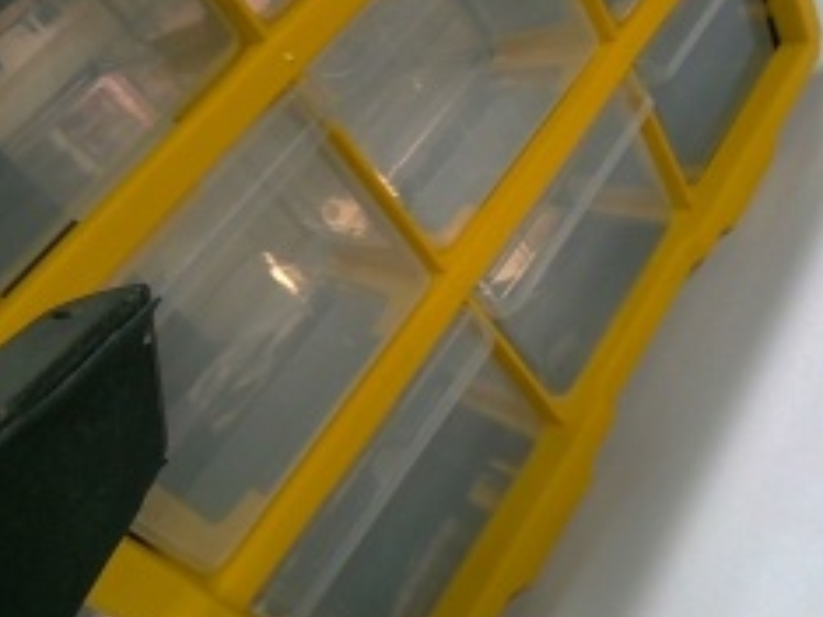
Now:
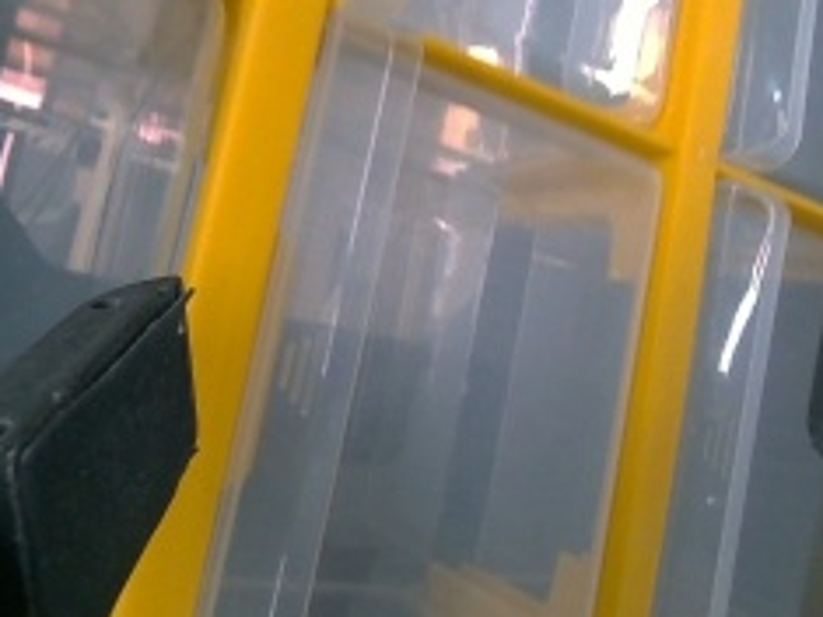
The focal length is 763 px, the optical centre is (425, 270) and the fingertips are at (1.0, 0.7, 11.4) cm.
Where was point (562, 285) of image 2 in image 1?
[339, 320]
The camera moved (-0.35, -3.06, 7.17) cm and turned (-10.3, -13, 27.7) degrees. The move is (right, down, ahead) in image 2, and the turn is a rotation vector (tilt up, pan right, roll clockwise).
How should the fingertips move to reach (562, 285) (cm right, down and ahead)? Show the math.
In image 1: (339, 320)
Lens distortion: small
Without the rotation = (339, 320) rotated by (10.3, 13, -27.7) degrees = (507, 180)
Parallax in y = 180 - 285 = -105 px
Pixels from centre = 180 - 270 = -90 px
Depth = (focal length · move down - pixels from centre · move ahead) / parallax = (763 · (-3.06) - (-90) · 7.17) / (-105) = (-2334.78 - (-645.3)) / (-105) = -1689.48 / (-105) = 16.1 cm
Right of the camera = (x - centre x) · depth / focal length = (562 - 425) · 16.1 / 763 = 2.9 cm
Down from the camera = (y - centre y) · depth / focal length = (285 - 270) · 16.1 / 763 = 0.3 cm
Offset = (right, down, depth) - fingertips = (2.9, 0.3, 16.1) - (1.0, 0.7, 11.4) = (1.9, -0.4, 4.7) cm
Between the fingers? no
